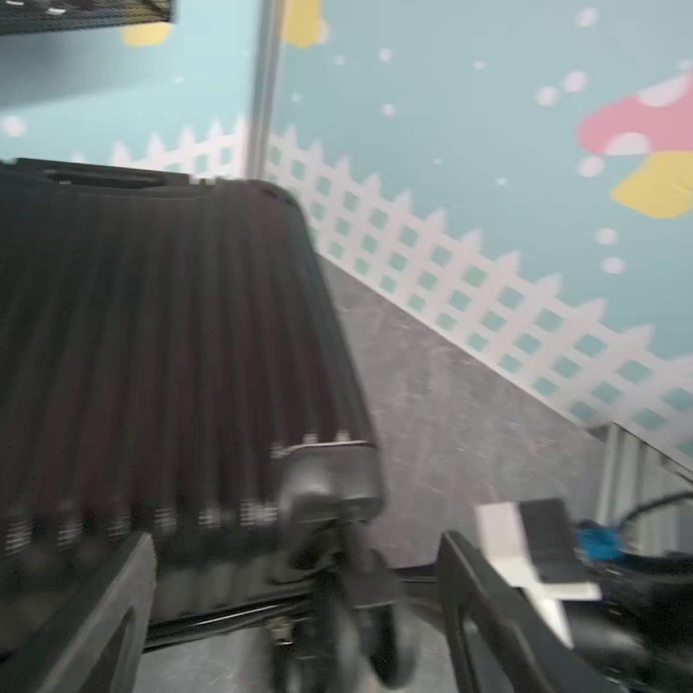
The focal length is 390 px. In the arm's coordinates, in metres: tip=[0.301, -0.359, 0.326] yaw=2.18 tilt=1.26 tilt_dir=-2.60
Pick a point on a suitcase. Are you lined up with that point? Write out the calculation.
Suitcase: at (41, 362)
Where the gripper would land, going straight down: (245, 639)
Offset right in the picture: about -0.133 m
Offset up in the picture: about 0.124 m
Picture right, in the arm's axes = (cos(yaw), sin(yaw)) = (cos(2.18), sin(2.18)) = (-0.572, 0.820)
Picture up, in the arm's axes = (-sin(yaw), cos(yaw)) = (-0.820, -0.572)
Move = offset right * picture right + offset up * picture up = -0.133 * (-0.572, 0.820) + 0.124 * (-0.820, -0.572) = (-0.026, -0.180) m
New position = tip + move = (0.301, -0.359) + (-0.026, -0.180) = (0.275, -0.539) m
Length of the move = sqrt((-0.026)^2 + (-0.180)^2) = 0.182 m
Lined up (within 0.02 m)? 0.182 >= 0.02, so no
